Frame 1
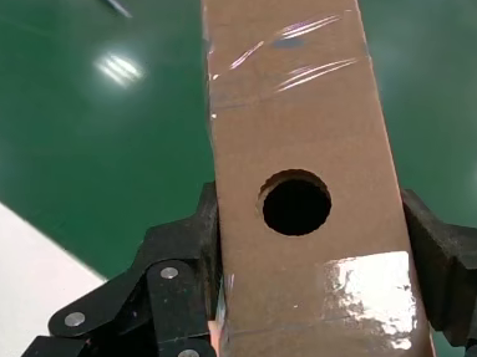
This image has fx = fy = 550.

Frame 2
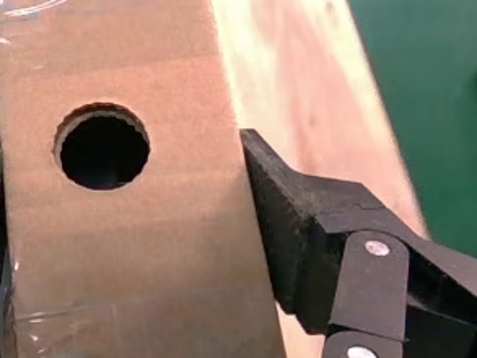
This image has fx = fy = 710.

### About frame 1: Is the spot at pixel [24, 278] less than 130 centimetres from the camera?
Yes.

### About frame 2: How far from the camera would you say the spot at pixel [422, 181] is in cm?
It's about 137.6 centimetres away.

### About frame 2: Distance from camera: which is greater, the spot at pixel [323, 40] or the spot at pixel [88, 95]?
I'd go with the spot at pixel [323, 40].

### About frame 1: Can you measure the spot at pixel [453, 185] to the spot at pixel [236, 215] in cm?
Around 91.2 centimetres, point to point.

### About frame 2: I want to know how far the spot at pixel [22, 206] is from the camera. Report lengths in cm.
Its depth is about 13.6 centimetres.

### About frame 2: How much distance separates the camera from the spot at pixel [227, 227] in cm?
Looks like 14.2 centimetres.

